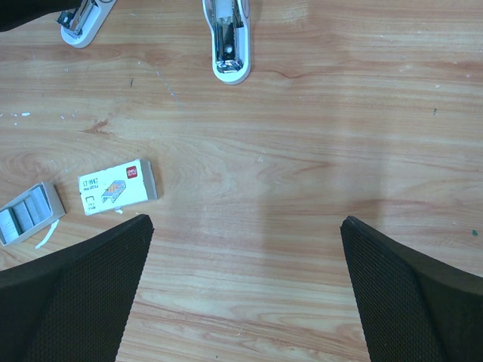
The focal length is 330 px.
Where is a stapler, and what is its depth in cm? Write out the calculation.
Location: (238, 64)
Opposite edges: (212, 42), (250, 40)
Span in pixels = √((250 − 212)² + (42 − 40)²) = 38 px
Physical span ≈ 2.7 cm
Depth = focal length × physical span / span in pixels = 330 × 2.7 / 38 = 23.4 cm
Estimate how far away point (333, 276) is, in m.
0.222
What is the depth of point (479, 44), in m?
0.206
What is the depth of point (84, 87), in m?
0.268
